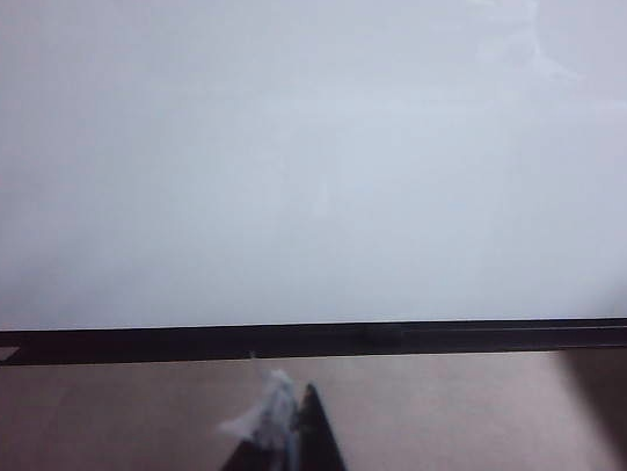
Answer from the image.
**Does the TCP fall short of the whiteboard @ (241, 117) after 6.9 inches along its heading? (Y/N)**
Y.

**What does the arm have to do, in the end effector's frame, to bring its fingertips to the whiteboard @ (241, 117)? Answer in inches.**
Left 2.9 inches, down 2.6 inches, forward 12.4 inches.

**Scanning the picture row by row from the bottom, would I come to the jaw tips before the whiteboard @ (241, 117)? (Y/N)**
Y.

